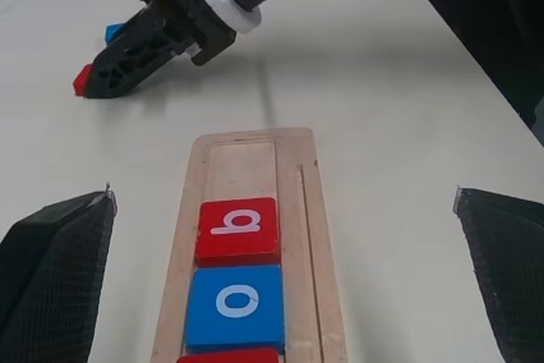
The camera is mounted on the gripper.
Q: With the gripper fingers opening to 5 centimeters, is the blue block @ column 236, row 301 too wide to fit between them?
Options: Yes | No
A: No
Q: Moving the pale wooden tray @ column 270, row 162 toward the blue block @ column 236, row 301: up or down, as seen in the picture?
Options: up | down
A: down
